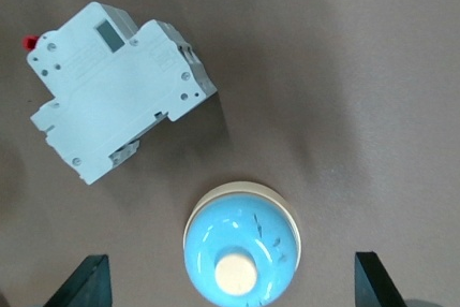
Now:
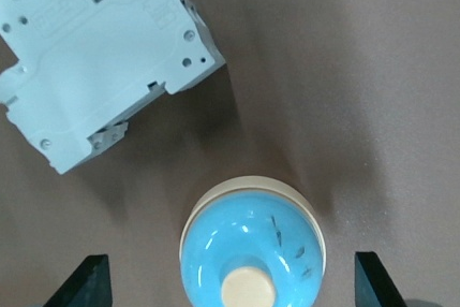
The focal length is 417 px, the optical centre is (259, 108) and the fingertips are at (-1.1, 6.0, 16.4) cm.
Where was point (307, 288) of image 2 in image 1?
[283, 270]
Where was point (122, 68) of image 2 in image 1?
[135, 102]
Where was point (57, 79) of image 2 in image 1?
[84, 112]
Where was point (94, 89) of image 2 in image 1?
[113, 118]
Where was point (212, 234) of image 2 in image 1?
[208, 229]
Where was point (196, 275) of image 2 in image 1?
[196, 260]
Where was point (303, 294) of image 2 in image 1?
[281, 275]
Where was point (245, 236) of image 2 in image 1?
[233, 230]
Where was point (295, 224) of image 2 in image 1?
[273, 220]
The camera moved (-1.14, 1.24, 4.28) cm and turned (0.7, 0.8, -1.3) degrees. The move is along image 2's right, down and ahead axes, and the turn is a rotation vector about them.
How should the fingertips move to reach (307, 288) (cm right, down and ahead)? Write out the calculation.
In image 1: (283, 270)
Lens distortion: small
With the camera's turn undone = (283, 270) rotated by (-0.7, -0.8, 1.3) degrees = (274, 276)
Disparity in x = 274 - 307 = -33 px
Pixels from centre = 274 - 259 = 15 px
Depth = (focal length · move right - pixels from centre · move ahead) / disparity = (417 · (-1.14) - 15 · 4.28) / (-33) = (-475.38 - 64.2) / (-33) = -539.58 / (-33) = 16.4 cm
Right of the camera = (x - centre x) · depth / focal length = (307 - 259) · 16.4 / 417 = 1.9 cm
Down from the camera = (y - centre y) · depth / focal length = (288 - 108) · 16.4 / 417 = 7.1 cm
From the fingertips = (right, down, depth) - fingertips = (1.9, 7.1, 16.4) - (-1.1, 6.0, 16.4) = (3.0, 1.1, 0.0) cm
Between the fingers? maybe
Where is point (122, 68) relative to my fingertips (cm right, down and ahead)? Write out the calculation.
In image 1: (135, 102)
Lens distortion: small
With the camera's turn undone = (135, 102) rotated by (-0.7, -0.8, 1.3) degrees = (129, 104)
Disparity in y = 104 - 68 = 36 px
Pixels from centre = 104 - 108 = -4 px
Depth = (focal length · move down - pixels from centre · move ahead) / disparity = (417 · 1.24 - (-4) · 4.28) / 36 = (517.08 - (-17.12)) / 36 = 534.2 / 36 = 14.8 cm
Right of the camera = (x - centre x) · depth / focal length = (122 - 259) · 14.8 / 417 = -4.9 cm
Down from the camera = (y - centre y) · depth / focal length = (68 - 108) · 14.8 / 417 = -1.4 cm
From the fingertips = (right, down, depth) - fingertips = (-4.9, -1.4, 14.8) - (-1.1, 6.0, 16.4) = (-3.8, -7.4, -1.6) cm
Between the fingers? no
